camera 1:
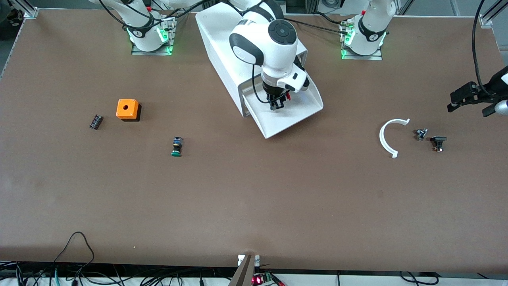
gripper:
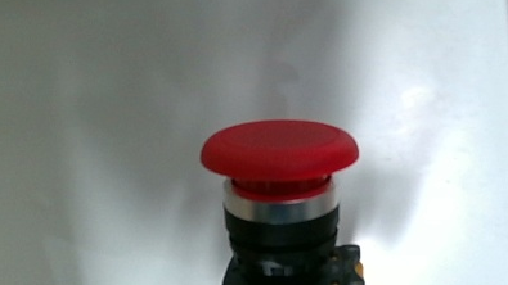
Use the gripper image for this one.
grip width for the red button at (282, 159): 1.5in
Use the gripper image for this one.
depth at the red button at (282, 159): 4.7in
